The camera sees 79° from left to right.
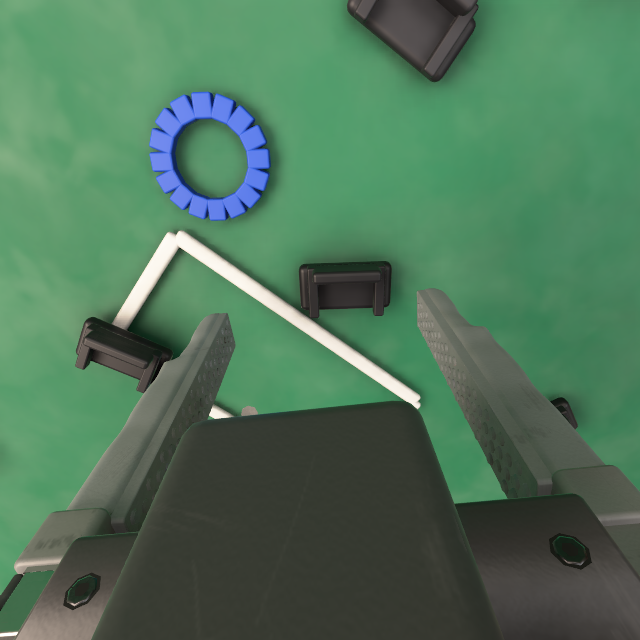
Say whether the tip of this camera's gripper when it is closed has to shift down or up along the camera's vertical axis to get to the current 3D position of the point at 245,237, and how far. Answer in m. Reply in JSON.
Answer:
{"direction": "up", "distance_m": 0.040}

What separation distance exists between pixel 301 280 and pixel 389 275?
0.043 meters

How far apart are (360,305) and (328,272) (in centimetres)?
3.0

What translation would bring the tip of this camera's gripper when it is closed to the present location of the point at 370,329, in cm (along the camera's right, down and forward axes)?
(2.6, 0.6, 4.2)

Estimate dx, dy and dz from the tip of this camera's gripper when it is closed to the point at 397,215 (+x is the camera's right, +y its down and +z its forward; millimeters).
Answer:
(35, -49, 15)

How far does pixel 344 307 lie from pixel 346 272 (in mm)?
26

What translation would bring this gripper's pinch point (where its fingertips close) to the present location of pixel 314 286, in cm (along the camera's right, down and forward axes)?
(-0.4, -1.5, 1.6)

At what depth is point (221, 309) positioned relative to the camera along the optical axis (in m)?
0.205

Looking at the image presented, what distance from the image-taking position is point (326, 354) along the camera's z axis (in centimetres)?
21.7

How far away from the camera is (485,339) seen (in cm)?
12.0

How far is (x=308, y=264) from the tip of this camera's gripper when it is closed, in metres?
0.035

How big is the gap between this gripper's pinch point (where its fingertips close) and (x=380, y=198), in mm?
63

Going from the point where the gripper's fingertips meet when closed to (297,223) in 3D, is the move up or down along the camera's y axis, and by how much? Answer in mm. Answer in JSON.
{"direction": "up", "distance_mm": 46}

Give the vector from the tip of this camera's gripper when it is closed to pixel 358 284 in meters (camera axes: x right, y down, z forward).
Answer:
(0.018, -0.017, 0.022)

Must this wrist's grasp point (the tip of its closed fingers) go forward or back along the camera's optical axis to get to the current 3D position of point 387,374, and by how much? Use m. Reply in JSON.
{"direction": "forward", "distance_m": 0.049}

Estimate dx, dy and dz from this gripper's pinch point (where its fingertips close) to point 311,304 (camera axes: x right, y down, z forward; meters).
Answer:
(-0.006, -0.007, 0.020)

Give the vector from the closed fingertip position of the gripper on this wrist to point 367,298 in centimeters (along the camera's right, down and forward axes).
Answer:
(2.2, -1.0, 2.5)

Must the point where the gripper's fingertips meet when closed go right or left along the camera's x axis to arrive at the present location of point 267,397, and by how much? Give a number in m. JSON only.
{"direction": "left", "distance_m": 0.033}

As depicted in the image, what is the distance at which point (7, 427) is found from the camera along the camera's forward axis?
0.239m

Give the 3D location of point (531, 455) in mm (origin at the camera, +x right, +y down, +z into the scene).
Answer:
(43, 28, 79)
